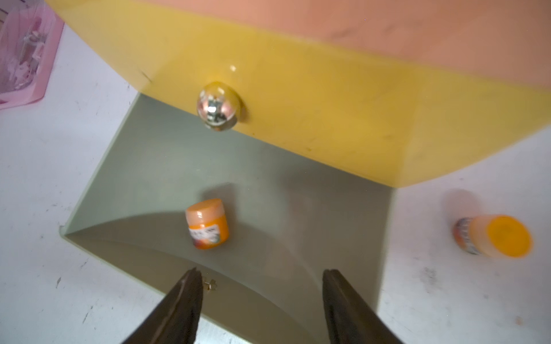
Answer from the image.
the yellow drawer near <395, 121> alignment move from the gripper axis	right: 0.039 m, up: 0.074 m
the yellow drawer near <395, 121> depth (from camera)	0.059 m
